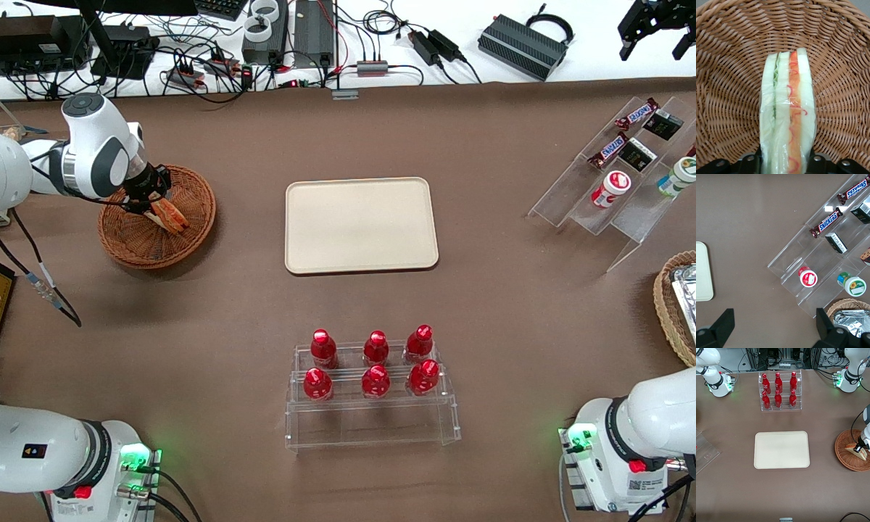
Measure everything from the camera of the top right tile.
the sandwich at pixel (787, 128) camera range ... 14 centimetres
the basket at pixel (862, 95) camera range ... 21 centimetres
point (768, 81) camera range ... 16 centimetres
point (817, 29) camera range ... 20 centimetres
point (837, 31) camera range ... 18 centimetres
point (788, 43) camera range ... 21 centimetres
